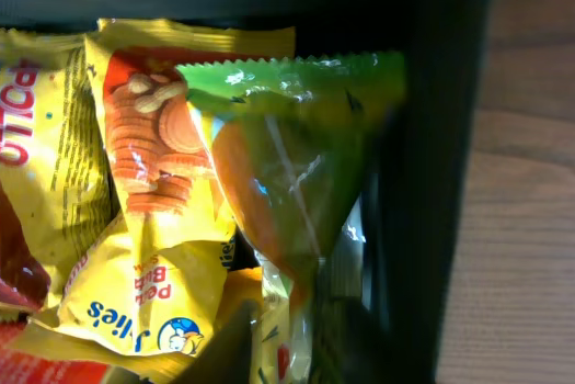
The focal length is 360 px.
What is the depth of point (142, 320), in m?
0.105
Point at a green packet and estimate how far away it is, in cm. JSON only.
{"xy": [290, 116], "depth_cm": 8.2}
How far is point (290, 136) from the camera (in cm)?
8.2
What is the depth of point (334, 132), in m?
0.084
